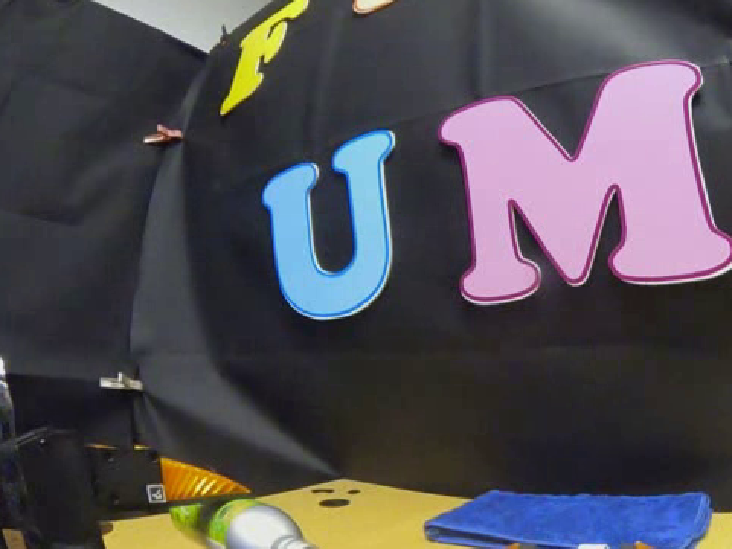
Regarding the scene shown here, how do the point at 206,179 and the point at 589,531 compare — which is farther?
the point at 206,179

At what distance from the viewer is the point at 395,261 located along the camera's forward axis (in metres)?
0.840

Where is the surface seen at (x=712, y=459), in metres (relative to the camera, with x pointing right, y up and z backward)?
(0.429, -0.273, -0.473)

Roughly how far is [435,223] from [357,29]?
0.632 metres

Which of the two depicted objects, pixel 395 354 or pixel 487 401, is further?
pixel 395 354

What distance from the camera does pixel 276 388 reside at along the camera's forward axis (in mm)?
1063

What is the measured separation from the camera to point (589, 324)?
596 mm

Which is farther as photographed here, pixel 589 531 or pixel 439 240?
pixel 439 240

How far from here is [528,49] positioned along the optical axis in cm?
69.3

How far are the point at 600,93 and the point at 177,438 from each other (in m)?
1.207

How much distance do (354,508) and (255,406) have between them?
42.5 centimetres

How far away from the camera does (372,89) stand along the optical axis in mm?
939

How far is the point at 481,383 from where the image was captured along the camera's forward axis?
72.0 centimetres

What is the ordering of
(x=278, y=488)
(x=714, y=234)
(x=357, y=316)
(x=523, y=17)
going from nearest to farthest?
(x=714, y=234), (x=523, y=17), (x=357, y=316), (x=278, y=488)

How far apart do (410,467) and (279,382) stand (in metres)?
0.370

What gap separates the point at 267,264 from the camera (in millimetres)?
1094

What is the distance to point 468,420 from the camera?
2.428 feet

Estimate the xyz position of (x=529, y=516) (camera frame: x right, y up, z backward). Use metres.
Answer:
(0.201, -0.377, -0.576)

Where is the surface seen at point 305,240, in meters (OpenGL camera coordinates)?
(-0.127, 0.079, -1.006)

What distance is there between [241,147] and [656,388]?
1.172 metres

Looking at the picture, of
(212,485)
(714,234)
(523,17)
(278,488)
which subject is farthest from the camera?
(278,488)

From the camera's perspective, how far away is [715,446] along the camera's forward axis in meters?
0.470

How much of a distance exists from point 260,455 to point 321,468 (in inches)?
7.28
